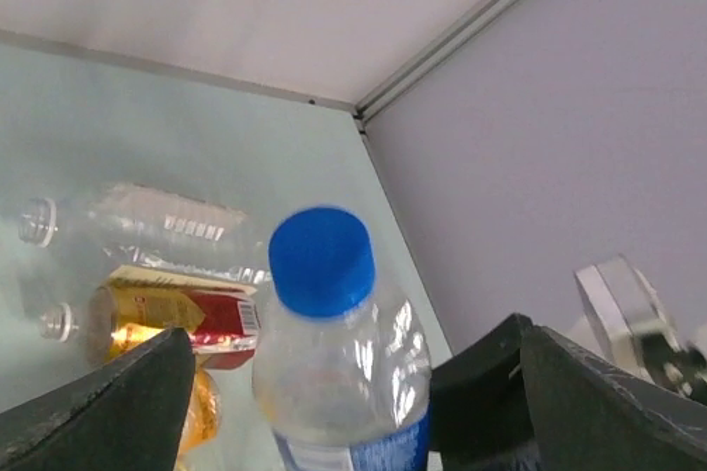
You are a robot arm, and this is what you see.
Q1. What lateral correction lines the TCP up with the cap at x=321, y=256 (mm)?
A1. Left 9mm.

Q2. How far ahead along the tool axis is the cap at x=321, y=256 from the TCP (mm)?
A2. Approx. 28mm.

